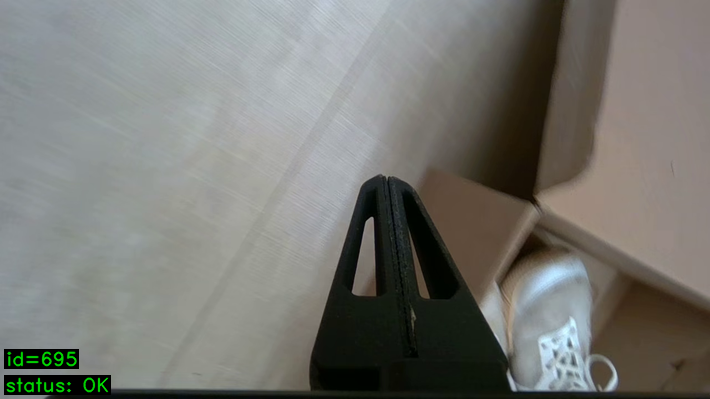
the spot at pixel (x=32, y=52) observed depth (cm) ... 21
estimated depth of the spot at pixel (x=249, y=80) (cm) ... 24
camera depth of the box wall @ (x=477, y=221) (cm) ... 24
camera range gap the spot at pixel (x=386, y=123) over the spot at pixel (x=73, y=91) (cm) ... 6
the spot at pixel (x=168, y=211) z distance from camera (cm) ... 25
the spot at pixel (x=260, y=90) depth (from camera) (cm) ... 25
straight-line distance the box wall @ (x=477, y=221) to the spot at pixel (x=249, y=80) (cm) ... 18
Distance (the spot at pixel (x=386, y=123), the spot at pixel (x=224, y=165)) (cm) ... 12
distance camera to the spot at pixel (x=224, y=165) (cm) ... 25
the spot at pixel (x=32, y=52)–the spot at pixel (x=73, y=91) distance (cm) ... 3
